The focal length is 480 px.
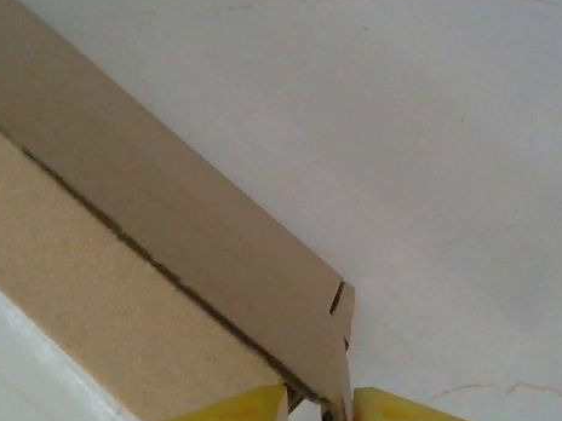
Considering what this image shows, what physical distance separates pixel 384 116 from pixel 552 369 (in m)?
0.181

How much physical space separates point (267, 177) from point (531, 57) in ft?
0.607

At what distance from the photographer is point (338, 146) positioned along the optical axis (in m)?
0.293

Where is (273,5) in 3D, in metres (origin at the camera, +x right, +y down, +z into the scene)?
(-0.005, -0.132, 0.314)

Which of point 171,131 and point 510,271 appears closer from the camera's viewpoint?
point 510,271

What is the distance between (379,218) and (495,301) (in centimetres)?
8.4

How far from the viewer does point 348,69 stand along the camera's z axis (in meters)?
0.303

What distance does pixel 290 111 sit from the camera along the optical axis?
0.982 ft

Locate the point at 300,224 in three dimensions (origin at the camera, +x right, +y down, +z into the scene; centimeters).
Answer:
(1.2, 0.9, 28.5)

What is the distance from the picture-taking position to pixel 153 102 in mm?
306

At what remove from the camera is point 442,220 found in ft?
0.921

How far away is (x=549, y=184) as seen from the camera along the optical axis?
0.281 m

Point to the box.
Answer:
(112, 252)

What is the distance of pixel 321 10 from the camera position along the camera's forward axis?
1.022 feet

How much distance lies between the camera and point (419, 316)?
271mm

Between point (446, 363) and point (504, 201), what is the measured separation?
0.340ft

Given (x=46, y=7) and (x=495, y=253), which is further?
(x=46, y=7)
